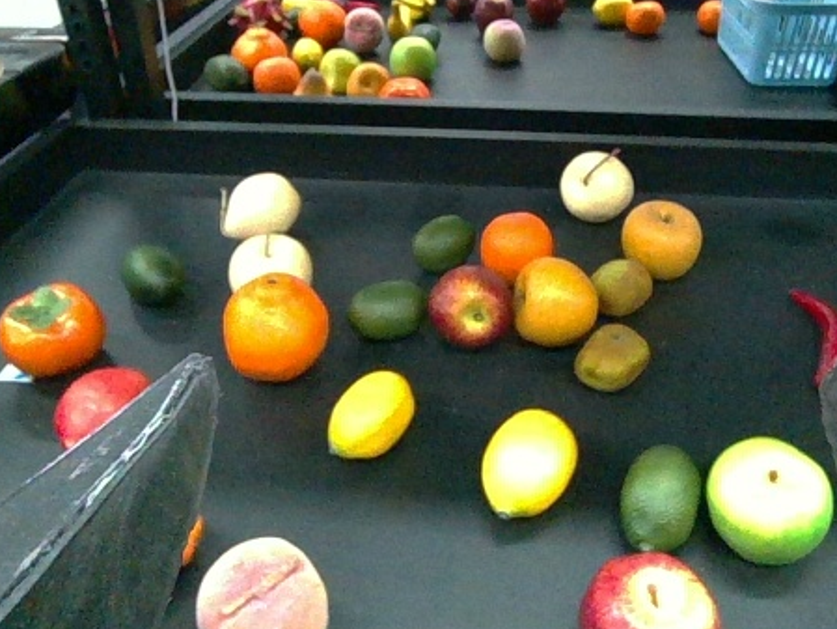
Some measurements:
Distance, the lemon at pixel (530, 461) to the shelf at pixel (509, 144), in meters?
0.515 m
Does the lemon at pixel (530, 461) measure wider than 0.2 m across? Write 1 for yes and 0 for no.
0
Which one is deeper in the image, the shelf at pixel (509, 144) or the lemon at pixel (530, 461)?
the shelf
